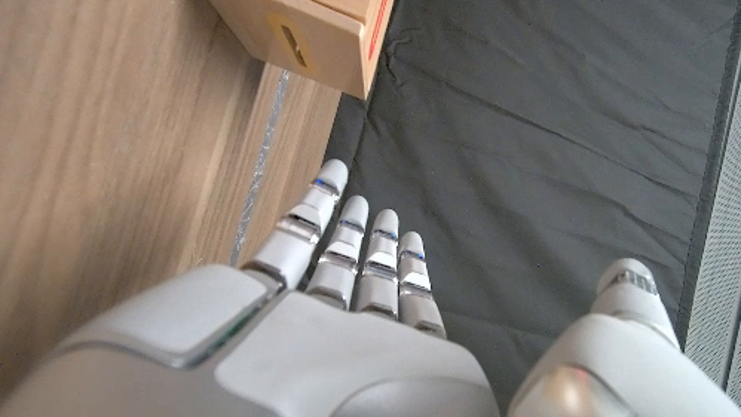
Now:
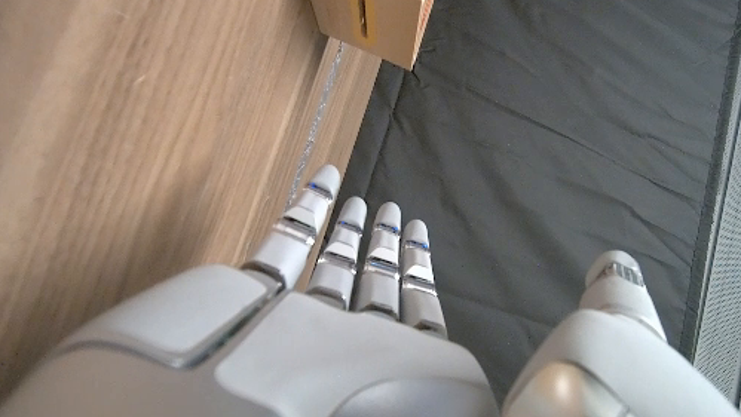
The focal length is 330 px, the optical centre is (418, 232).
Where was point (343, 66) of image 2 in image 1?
[295, 81]
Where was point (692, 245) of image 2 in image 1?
[688, 242]
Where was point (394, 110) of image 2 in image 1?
[368, 112]
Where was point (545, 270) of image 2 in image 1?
[534, 277]
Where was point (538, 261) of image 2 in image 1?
[526, 268]
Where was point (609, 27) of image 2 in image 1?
[603, 8]
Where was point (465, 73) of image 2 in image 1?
[446, 66]
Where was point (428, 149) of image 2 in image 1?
[407, 152]
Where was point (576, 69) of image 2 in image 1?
[567, 56]
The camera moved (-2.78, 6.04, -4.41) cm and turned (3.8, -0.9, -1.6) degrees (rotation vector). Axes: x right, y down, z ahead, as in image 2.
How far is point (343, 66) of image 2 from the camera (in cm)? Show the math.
Same point in image 1: (295, 81)
Lens distortion: small, but non-square pixels can throw off triangulation
Depth ≈ 40.0 cm
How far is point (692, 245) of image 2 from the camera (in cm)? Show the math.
Same point in image 1: (688, 242)
Lens distortion: small
Without the rotation = (688, 242) rotated by (-3.8, 0.9, 1.6) degrees = (697, 272)
Disparity in y = 272 − 245 = 27 px
Pixels from centre = 272 − 232 = 40 px
Depth = (focal length × move down − pixels from centre × move ahead) ÷ disparity = (330 × 6.04 − 40 × (-4.41)) ÷ 27 = (1993.2 − (-176.4)) ÷ 27 = 2169.6 ÷ 27 = 80.4 cm
